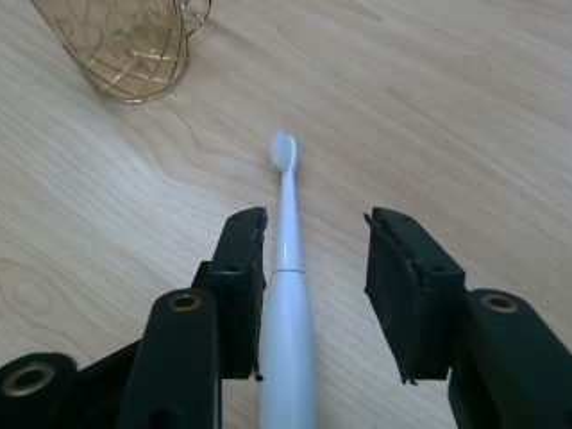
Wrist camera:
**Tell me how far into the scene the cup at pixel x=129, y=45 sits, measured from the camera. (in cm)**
21.0 cm, roughly.

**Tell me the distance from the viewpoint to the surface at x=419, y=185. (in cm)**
22.7 cm.

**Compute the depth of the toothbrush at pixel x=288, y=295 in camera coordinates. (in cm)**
Somewhere near 19.0 cm.

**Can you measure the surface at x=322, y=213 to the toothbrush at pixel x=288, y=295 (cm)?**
5.3 cm

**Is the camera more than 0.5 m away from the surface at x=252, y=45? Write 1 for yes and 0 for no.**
0

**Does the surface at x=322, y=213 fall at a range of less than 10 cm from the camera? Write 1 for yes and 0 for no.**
0

